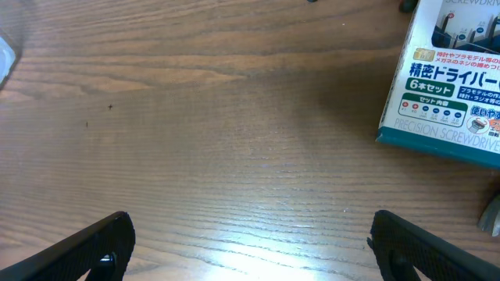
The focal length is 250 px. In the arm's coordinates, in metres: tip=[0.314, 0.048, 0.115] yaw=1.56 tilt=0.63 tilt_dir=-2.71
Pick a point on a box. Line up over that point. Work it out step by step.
Box: pixel (440, 120)
Going straight down, the gripper lands at: (293, 200)
Gap right in the picture ≈ 0.103 m
Gap up in the picture ≈ 0.059 m
Picture right, in the arm's axes = (cos(yaw), sin(yaw)) = (cos(1.56), sin(1.56)) = (0.011, 1.000)
Picture up, in the arm's axes = (-sin(yaw), cos(yaw)) = (-1.000, 0.011)
Move = gap right · picture right + gap up · picture up = 0.103 · (0.011, 1.000) + 0.059 · (-1.000, 0.011) = (-0.058, 0.104) m
Goal = tip + move = (0.314, 0.048) + (-0.058, 0.104) = (0.256, 0.152) m
Distance to move = √((-0.058)² + 0.104²) = 0.119 m
Lined up before moving (within 0.02 m)? 0.119 ≥ 0.02, so no
